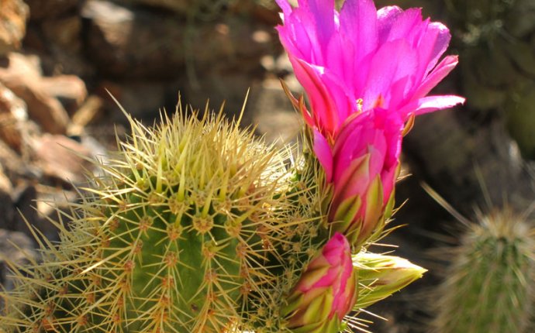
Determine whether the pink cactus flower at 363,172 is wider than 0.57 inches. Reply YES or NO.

YES

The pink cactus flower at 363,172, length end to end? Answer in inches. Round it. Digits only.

2

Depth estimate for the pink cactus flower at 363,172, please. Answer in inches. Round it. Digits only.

14

